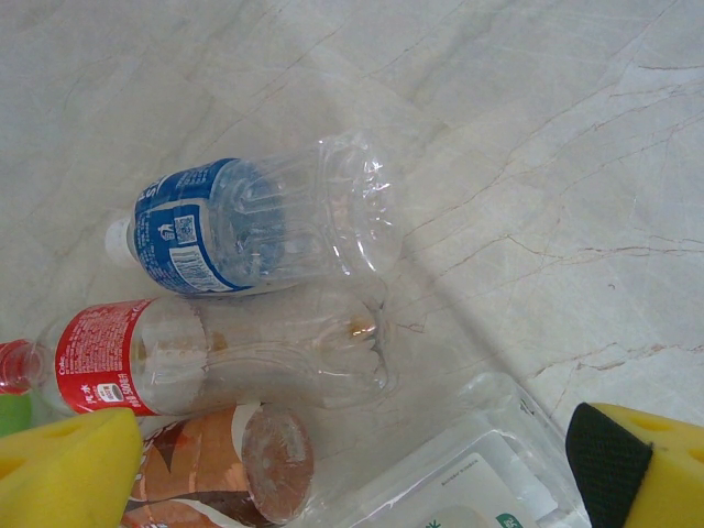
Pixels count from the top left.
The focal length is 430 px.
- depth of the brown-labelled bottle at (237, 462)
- The camera is 18.5 centimeters from the brown-labelled bottle at (237, 462).
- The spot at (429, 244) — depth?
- Maybe 22.3 centimeters.
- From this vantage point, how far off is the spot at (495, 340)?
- 21.5 centimeters from the camera.
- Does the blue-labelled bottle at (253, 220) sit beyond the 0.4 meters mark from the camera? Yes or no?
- no
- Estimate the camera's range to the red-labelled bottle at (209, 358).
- I'd estimate 20.9 centimeters.
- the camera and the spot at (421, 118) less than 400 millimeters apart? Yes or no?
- yes
